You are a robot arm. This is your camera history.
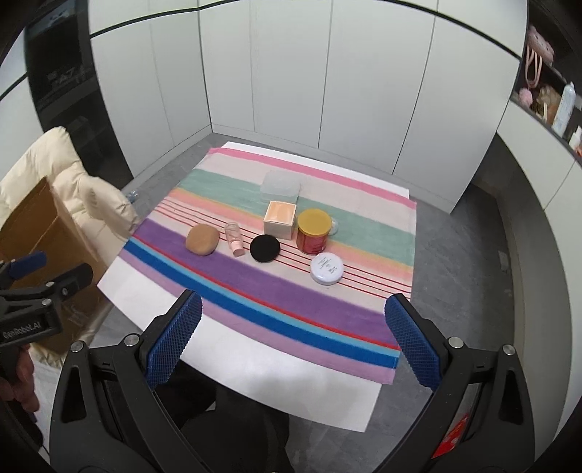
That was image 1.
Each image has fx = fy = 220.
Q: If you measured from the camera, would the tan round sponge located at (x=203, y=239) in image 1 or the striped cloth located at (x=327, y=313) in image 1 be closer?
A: striped cloth
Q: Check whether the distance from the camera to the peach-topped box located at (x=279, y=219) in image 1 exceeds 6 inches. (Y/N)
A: Y
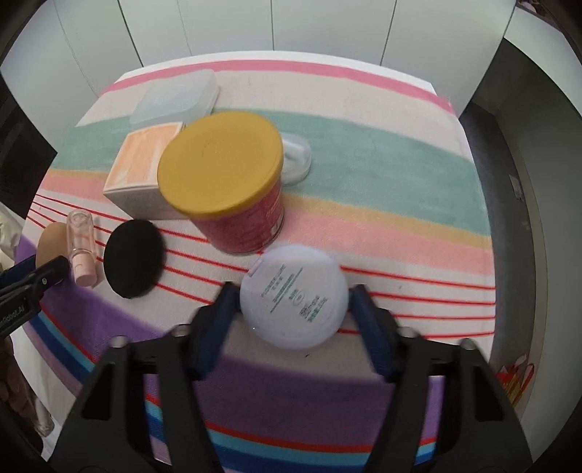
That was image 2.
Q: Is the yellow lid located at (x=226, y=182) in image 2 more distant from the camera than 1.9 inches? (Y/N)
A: Y
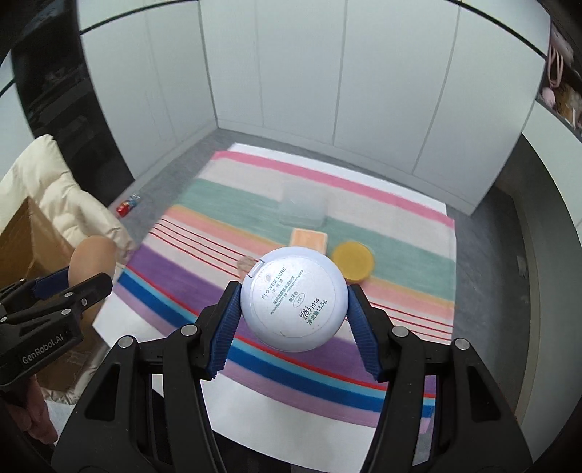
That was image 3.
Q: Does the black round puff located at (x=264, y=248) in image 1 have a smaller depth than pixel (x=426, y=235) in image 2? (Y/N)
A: N
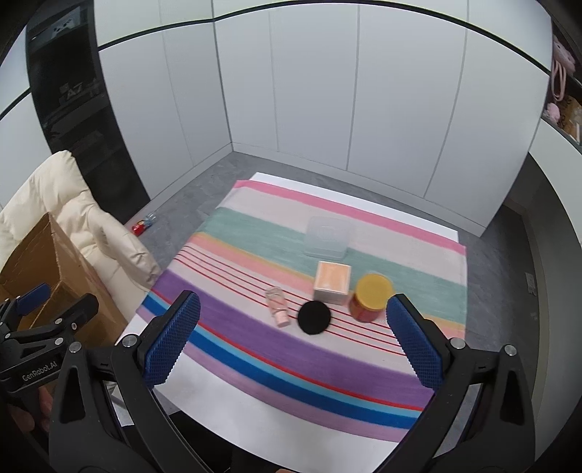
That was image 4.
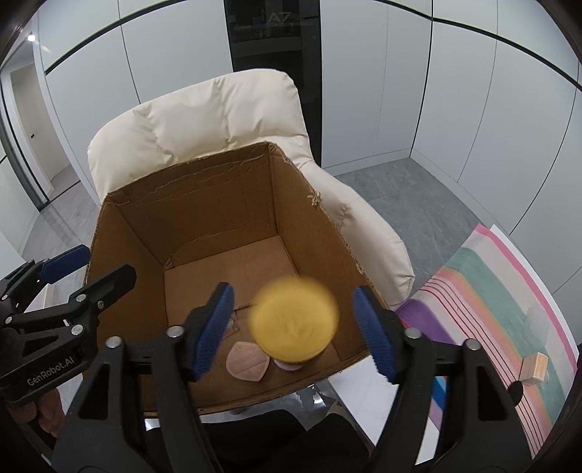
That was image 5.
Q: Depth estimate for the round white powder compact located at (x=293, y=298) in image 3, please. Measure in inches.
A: 4.1
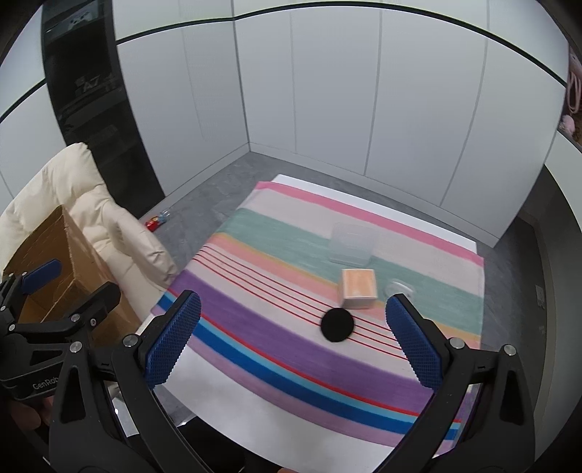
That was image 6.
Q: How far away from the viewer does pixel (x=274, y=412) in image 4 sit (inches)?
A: 9.0
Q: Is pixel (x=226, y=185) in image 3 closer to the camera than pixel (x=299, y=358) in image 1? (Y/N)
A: N
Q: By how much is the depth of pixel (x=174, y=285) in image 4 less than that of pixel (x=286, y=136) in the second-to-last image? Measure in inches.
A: 4.0
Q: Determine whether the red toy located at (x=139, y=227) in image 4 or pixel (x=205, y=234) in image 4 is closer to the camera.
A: pixel (x=205, y=234) in image 4
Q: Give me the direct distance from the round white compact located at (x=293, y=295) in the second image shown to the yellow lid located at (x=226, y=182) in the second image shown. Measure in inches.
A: 2.5
